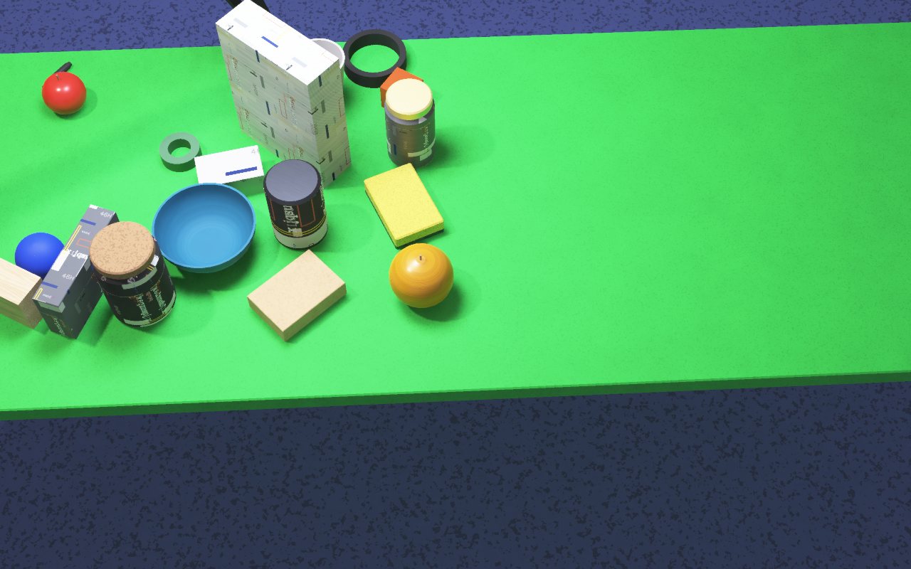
<question>I want to know how far pixel [412, 199] is from the camera. In cm, please. A rough figure will do.</question>
<answer>161 cm</answer>
<question>From the viewpoint of this shot, is the box at pixel [297, 294] under 320 cm away? Reply YES or NO.</question>
<answer>YES</answer>
<question>Please compute the straight-line distance between pixel [865, 557] and the can at pixel [296, 203]. In cm, please. A rough figure will do.</question>
<answer>122 cm</answer>
<question>Please report the distance between the lens and the can at pixel [296, 203]. In cm, please. A rough figure will do.</question>
<answer>150 cm</answer>
